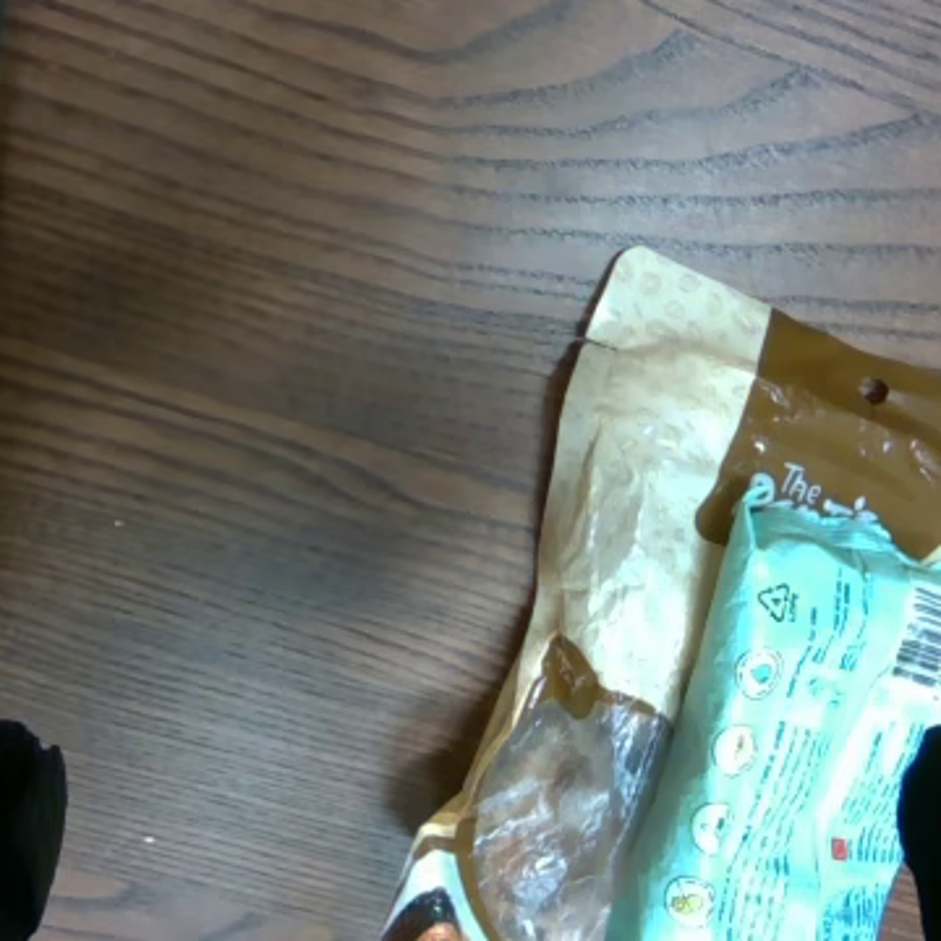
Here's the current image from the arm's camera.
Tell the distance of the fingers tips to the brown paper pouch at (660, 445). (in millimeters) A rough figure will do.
134
